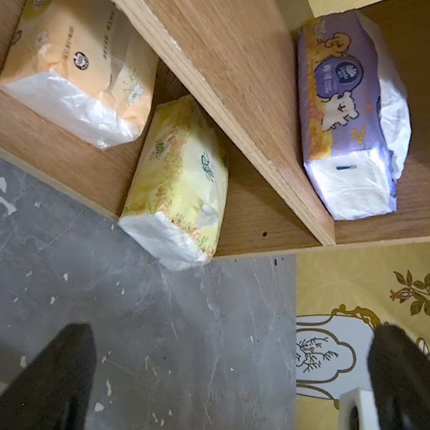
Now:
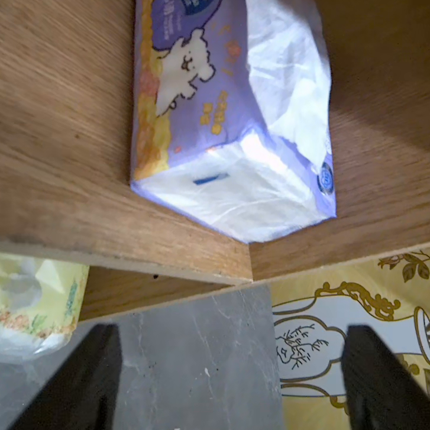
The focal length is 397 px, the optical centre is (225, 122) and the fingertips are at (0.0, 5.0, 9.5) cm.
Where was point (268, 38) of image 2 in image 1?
[389, 104]
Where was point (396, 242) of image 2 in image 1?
out of view
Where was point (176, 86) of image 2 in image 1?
[335, 118]
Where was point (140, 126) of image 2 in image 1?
[311, 134]
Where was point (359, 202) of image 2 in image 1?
[410, 207]
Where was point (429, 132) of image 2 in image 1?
out of view
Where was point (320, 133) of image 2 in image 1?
[403, 158]
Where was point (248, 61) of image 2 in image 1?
[380, 114]
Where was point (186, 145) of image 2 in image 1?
[342, 147]
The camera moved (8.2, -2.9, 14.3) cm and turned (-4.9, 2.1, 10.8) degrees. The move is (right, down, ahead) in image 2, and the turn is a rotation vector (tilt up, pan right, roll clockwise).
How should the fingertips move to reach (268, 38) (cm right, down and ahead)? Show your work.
Match in image 1: (389, 104)
Lens distortion: small
Without the rotation = (389, 104) rotated by (4.9, -2.1, -10.8) degrees = (365, 41)
Shift in x = 365 - 268 = 97 px
Pixels from centre = 365 - 225 = 140 px
Depth = (focal length × move right - pixels from centre × move ahead) / shift = (397 × 8.2 - 140 × 14.3) / 97 = (3255.4 - 2002) / 97 = 1253.4 / 97 = 12.9 cm
Right of the camera = (x - centre x) × depth / focal length = (268 - 225) × 12.9 / 397 = 1.4 cm
Down from the camera = (y - centre y) × depth / focal length = (38 - 122) × 12.9 / 397 = -2.7 cm
From the fingertips = (right, down, depth) - fingertips = (1.4, -2.7, 12.9) - (0.0, 5.0, 9.5) = (1.4, -7.7, 3.4) cm
Would closing now pinch that exact spot? no
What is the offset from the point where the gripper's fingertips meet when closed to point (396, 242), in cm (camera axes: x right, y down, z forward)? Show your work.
Match in image 1: out of view, so can't triangulate
Depth by eye ≈ 18.5 cm
Right of the camera ≈ 8.0 cm
Down from the camera ≈ 5.2 cm
From the fingertips = (right, down, depth) - fingertips = (8.0, 5.2, 18.5) - (0.0, 5.0, 9.5) = (8.0, 0.2, 9.0) cm
Would closing now pinch that exact spot? no
